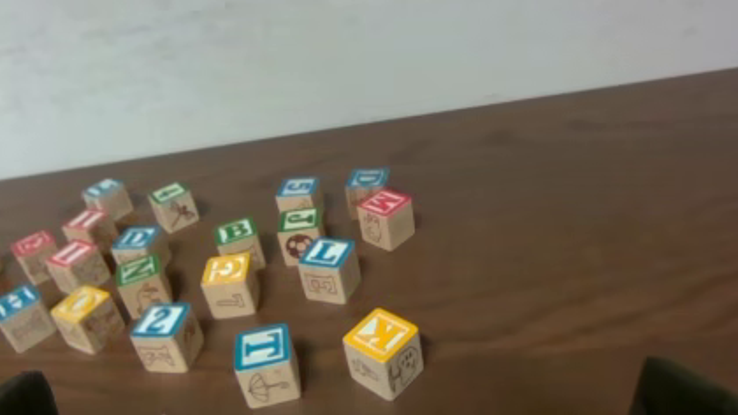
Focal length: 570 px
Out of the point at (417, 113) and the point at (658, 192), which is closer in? point at (658, 192)
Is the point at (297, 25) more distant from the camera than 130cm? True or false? false
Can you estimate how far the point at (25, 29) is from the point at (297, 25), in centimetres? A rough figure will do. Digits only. 28
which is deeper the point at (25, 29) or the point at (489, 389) point at (25, 29)
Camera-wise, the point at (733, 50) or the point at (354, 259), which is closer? point at (354, 259)
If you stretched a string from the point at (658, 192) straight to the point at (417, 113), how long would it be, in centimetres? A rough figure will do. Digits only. 26
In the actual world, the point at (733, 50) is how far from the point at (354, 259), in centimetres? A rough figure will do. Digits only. 47
